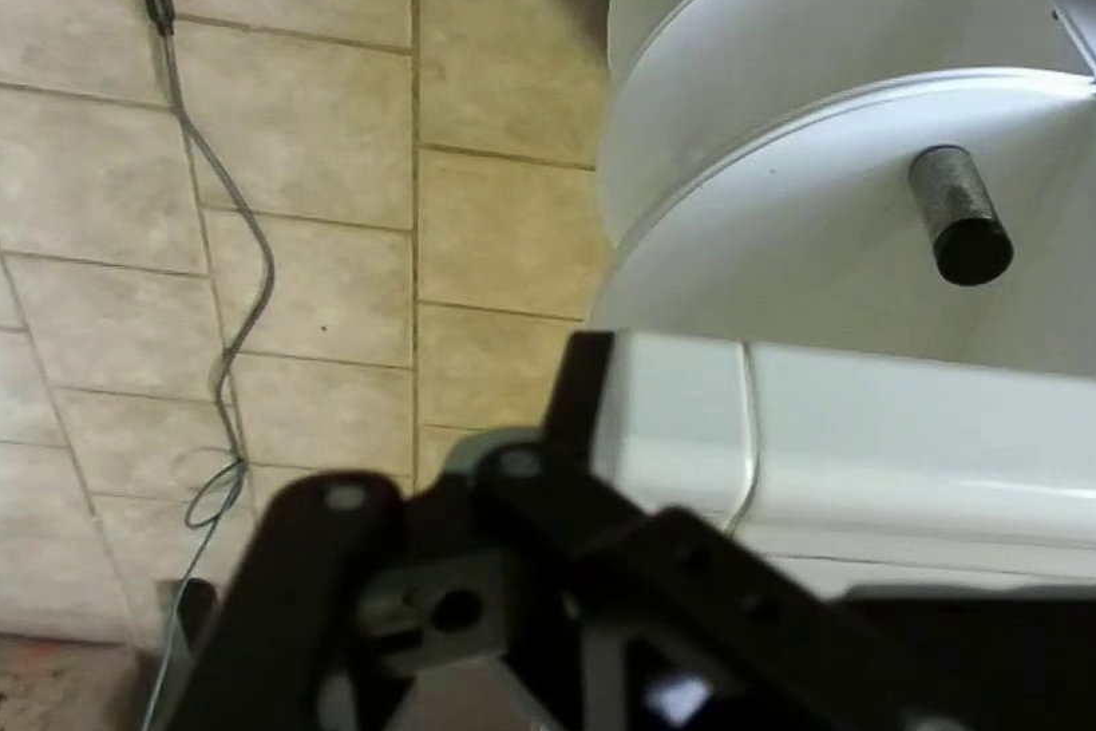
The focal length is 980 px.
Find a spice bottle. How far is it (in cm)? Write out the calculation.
Location: (957, 205)
Opposite edges: (925, 226), (993, 203)
Size in pixels = √((993 - 925)² + (226 - 203)²) = 72 px
Physical size ≈ 4.2 cm
Depth = focal length × physical size / size in pixels = 980 × 4.2 / 72 = 57.2 cm
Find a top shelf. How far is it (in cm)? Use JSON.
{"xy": [796, 232], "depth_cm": 68.1}
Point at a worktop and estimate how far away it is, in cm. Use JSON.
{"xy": [949, 438], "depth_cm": 37.4}
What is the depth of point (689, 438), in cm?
35.0
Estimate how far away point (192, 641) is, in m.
2.25
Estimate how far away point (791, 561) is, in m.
0.39
